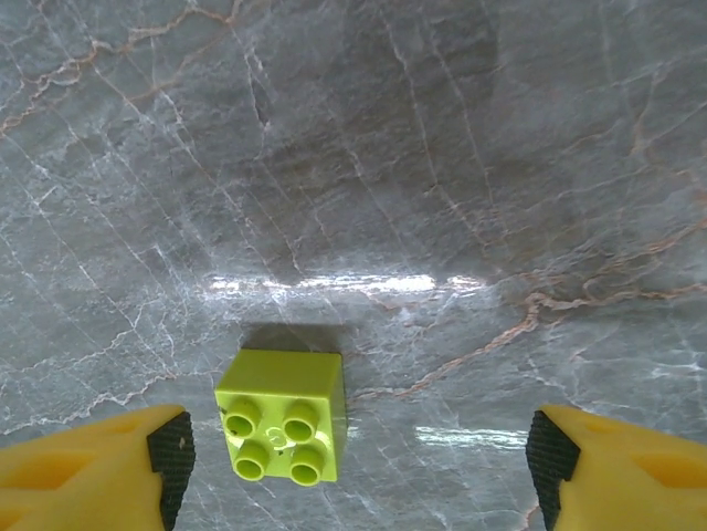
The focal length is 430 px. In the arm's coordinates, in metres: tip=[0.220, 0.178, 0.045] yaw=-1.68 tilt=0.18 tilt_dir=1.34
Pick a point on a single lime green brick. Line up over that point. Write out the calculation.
Single lime green brick: at (282, 415)
Where the gripper would land: (379, 339)
Error right in the image ≈ -0.023 m
Error up in the image ≈ -0.013 m
Image right, in the arm's axes = (cos(yaw), sin(yaw)) = (cos(-1.68), sin(-1.68)) = (-0.109, -0.994)
Image up, in the arm's axes = (-sin(yaw), cos(yaw)) = (0.994, -0.109)
Move = error right × image right + error up × image up = -0.023 × (-0.109, -0.994) + (-0.013) × (0.994, -0.109) = (-0.010, 0.024) m
Target = tip + move = (0.220, 0.178) + (-0.010, 0.024) = (0.210, 0.202) m
Distance to move = √((-0.010)² + 0.024²) = 0.026 m
Lined up already (within 0.02 m)? 0.026 ≥ 0.02, so no
